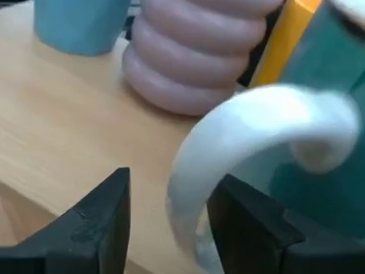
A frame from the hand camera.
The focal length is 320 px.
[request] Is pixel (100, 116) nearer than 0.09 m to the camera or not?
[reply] No.
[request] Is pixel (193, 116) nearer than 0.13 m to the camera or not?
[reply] No.
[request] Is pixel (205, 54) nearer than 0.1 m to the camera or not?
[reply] No.
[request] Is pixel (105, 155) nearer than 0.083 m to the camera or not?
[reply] No.
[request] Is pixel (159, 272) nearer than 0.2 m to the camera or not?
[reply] Yes.
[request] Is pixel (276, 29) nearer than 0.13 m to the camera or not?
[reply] No.
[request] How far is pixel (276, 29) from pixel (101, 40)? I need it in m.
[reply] About 0.130 m apart.
